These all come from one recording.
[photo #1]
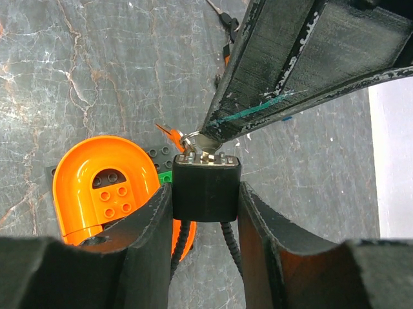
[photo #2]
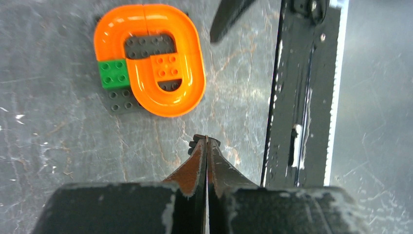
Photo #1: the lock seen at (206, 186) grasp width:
32 millimeters
